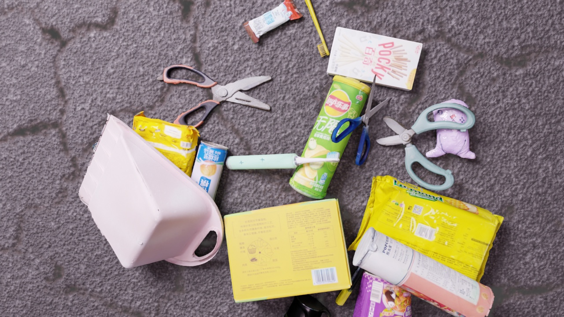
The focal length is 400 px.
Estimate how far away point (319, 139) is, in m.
0.69
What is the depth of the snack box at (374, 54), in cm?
73.4
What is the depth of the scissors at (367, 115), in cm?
71.1
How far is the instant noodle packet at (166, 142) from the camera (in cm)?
76.3
